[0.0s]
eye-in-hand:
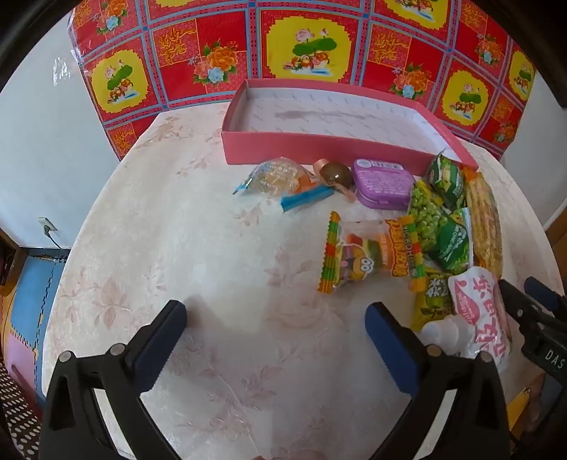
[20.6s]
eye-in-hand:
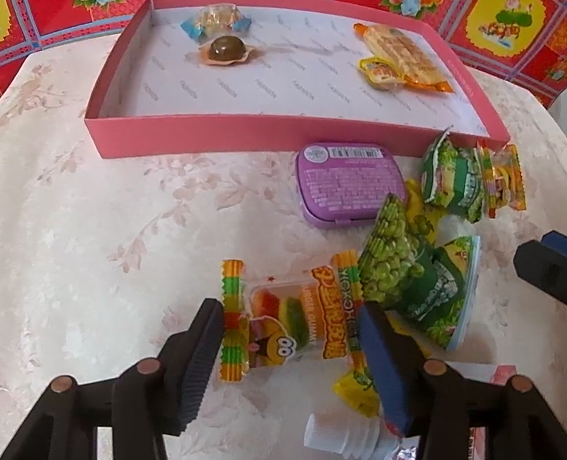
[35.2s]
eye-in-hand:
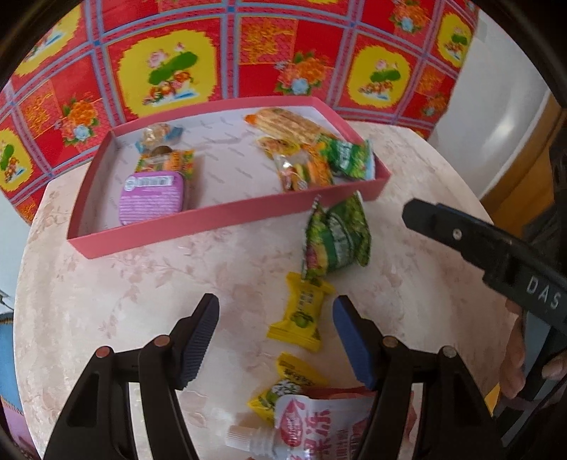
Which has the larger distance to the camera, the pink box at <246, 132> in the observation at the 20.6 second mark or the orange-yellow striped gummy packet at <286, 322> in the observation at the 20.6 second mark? The pink box
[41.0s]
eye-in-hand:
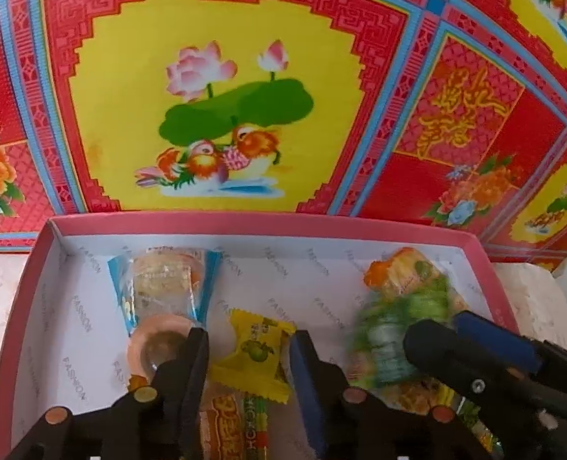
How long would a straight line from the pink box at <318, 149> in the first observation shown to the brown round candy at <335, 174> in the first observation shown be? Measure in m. 0.029 m
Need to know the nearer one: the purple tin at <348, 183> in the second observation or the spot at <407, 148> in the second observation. The purple tin at <348, 183> in the second observation
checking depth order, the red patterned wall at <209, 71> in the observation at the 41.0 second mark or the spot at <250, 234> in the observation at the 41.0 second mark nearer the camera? The red patterned wall at <209, 71> in the observation at the 41.0 second mark
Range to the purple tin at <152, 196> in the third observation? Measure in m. 0.142 m
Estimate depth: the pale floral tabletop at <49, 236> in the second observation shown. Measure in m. 0.131 m
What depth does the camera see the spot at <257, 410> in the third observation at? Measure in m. 0.096 m
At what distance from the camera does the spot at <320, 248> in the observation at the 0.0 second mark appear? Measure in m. 0.133 m
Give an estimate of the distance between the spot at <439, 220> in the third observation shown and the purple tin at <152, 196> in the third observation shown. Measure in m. 0.187 m
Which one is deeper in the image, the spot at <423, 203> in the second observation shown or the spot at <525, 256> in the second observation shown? The spot at <423, 203> in the second observation shown
